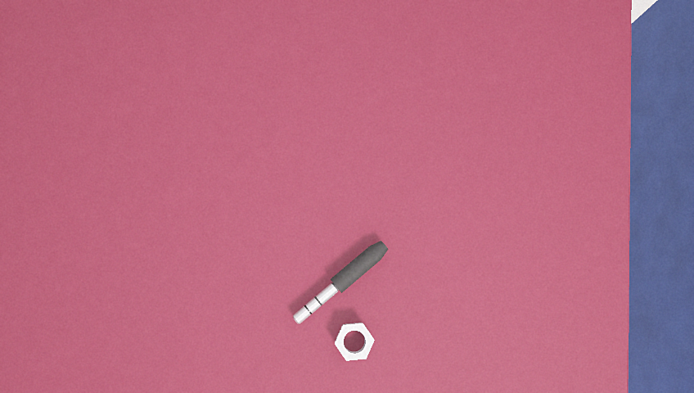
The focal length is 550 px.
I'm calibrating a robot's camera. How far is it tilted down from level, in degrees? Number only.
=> 80
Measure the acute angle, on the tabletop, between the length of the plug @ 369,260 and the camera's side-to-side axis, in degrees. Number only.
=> 40
